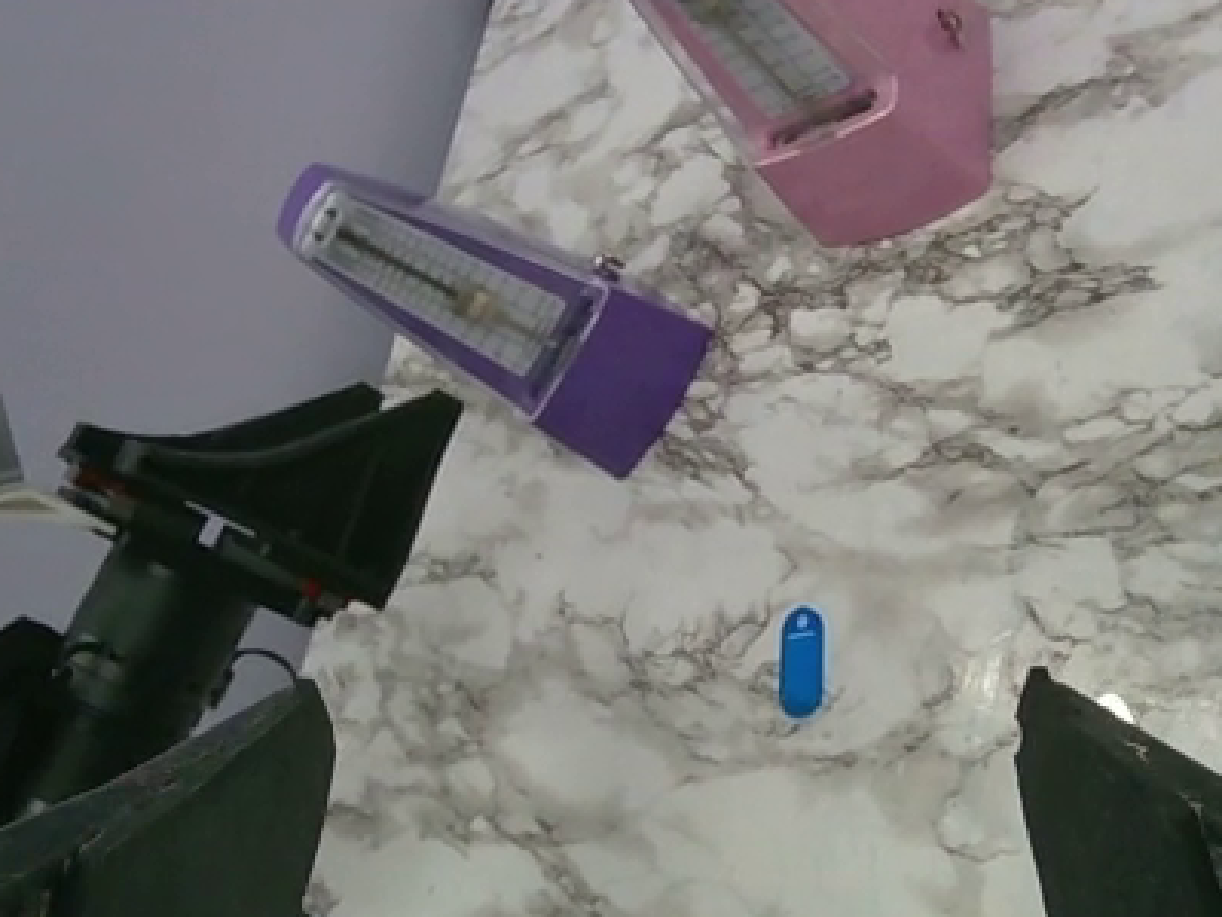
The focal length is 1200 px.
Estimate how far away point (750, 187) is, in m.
0.635
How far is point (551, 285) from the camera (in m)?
0.581
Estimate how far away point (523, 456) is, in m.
0.705
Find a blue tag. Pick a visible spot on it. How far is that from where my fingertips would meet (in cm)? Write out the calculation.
Where the fingertips would meet: at (670, 719), depth ~ 14.9 cm
Blue tag: at (804, 637), depth ~ 53.3 cm
Ahead = object depth - fingertip depth = 53.3 - 14.9 = 38.4 cm
Right of the fingertips ~ 4.4 cm
Down from the fingertips ~ 1.5 cm
Straight-line distance = sqrt(ahead**2 + right**2 + down**2) = sqrt(38.4**2 + 4.4**2 + 1.5**2) = 38.7 cm
